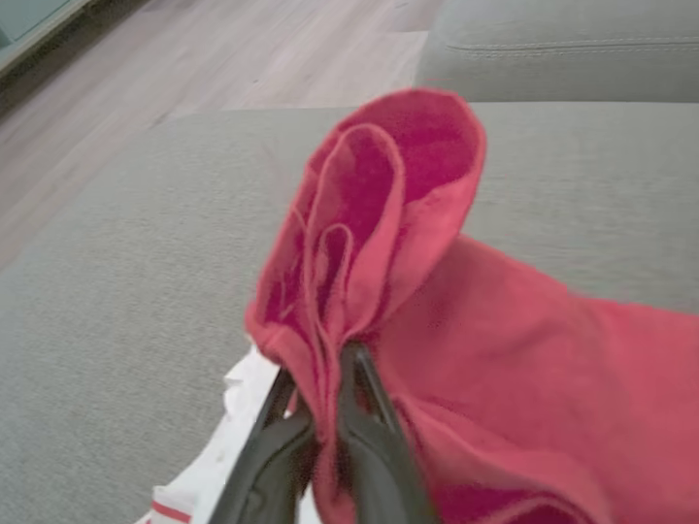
Query: Measured from the camera, is the spot at (273, 210) farther than the spot at (110, 95)?
(A) No
(B) Yes
Result: (A) No
Query: State how much farther from the camera the spot at (87, 99) is than the spot at (11, 226).
(A) 233.3 centimetres
(B) 37.5 centimetres
(C) 69.0 centimetres
(D) 126.9 centimetres
Result: (B) 37.5 centimetres
Query: is the spot at (8, 362) more distant from the lens than the spot at (199, 416)
(A) No
(B) Yes
Result: (B) Yes
Query: At what distance from the camera does the spot at (43, 507) appear?
(A) 5.5 centimetres
(B) 50.2 centimetres
(C) 24.0 centimetres
(D) 11.5 centimetres
Result: (C) 24.0 centimetres
Query: The spot at (87, 99) to the spot at (11, 226), how far?
(A) 60.9 centimetres
(B) 117.0 centimetres
Result: (A) 60.9 centimetres
Query: Between the spot at (8, 362) and the spot at (43, 507), what's the distance?
(A) 6.4 centimetres
(B) 12.9 centimetres
Result: (B) 12.9 centimetres
